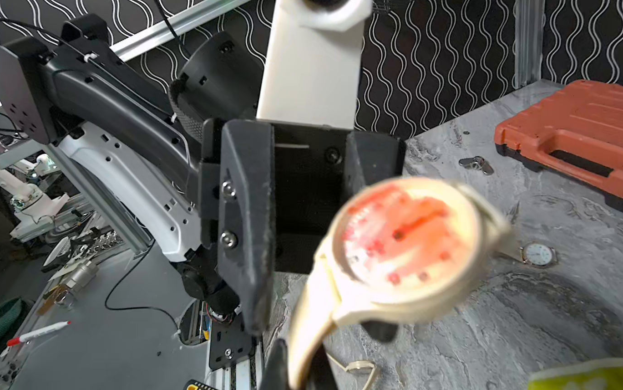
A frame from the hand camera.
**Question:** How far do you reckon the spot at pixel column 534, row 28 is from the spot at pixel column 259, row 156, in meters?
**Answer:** 0.856 m

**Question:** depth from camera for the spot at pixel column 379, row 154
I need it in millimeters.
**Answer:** 122 mm

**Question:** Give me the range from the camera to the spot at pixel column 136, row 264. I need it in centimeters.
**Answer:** 70.6 cm

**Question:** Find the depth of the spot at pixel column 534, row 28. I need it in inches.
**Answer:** 27.6 in

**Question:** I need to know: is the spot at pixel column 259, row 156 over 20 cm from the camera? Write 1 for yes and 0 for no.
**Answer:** 0

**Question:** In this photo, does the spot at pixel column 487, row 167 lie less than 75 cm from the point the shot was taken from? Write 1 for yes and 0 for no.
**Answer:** 1

